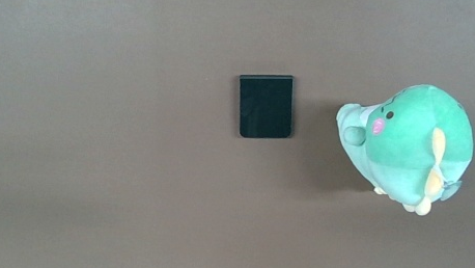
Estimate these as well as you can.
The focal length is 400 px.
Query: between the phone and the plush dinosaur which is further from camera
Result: It's the phone.
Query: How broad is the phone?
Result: About 7.5 cm across.
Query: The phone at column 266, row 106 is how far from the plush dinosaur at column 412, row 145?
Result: Around 22.3 cm.
